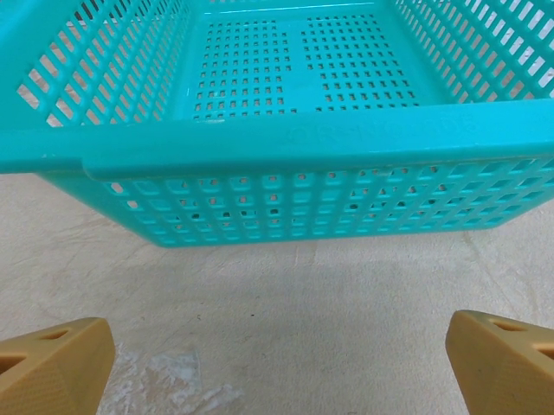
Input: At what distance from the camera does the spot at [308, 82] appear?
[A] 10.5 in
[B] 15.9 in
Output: [A] 10.5 in
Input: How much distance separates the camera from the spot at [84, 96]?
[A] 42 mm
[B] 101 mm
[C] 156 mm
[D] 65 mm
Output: [C] 156 mm
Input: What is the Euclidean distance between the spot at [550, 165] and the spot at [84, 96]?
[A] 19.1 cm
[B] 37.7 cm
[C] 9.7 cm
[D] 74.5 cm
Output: [A] 19.1 cm
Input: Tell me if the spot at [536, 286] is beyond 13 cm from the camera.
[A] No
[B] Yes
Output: [B] Yes
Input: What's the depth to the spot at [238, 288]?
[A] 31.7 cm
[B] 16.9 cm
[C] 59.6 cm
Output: [B] 16.9 cm
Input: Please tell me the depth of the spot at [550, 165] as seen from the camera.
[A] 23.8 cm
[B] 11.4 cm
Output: [B] 11.4 cm
